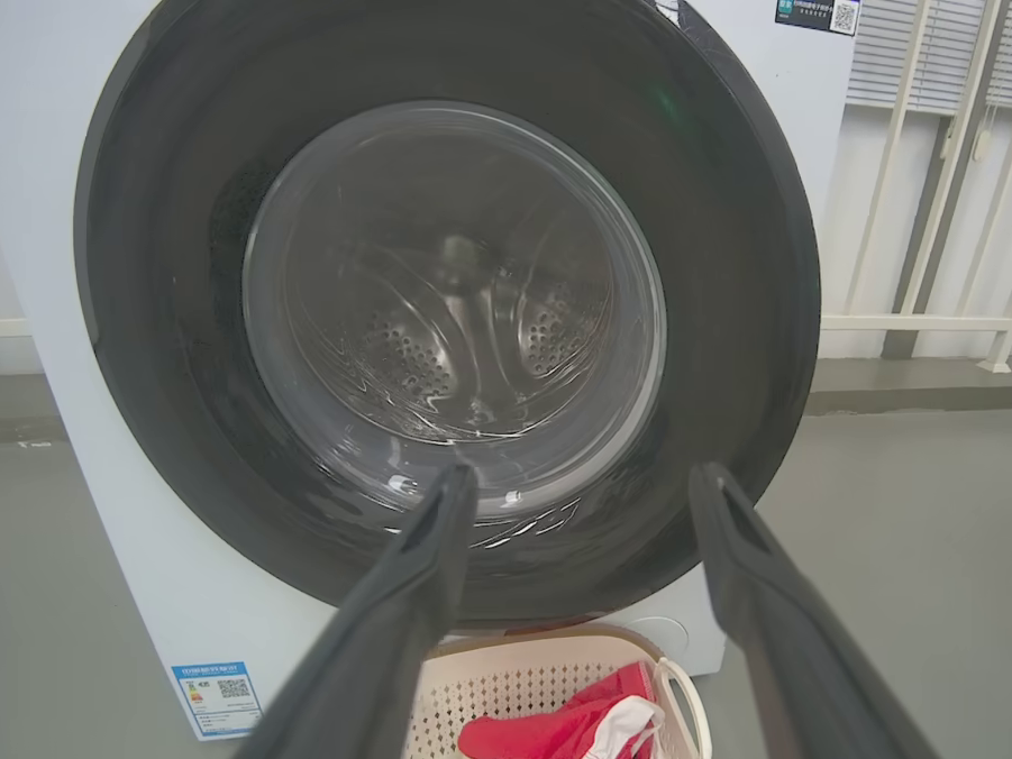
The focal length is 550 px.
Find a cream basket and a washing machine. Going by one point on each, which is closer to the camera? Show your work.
Cream basket: at (504, 677), depth ≈ 58.9 cm
Washing machine: at (409, 231), depth ≈ 43.7 cm
Compare the depths: 43.7 < 58.9
Answer: washing machine
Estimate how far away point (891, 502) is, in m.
1.171
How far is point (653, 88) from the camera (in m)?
0.355
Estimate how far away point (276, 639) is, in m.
0.527
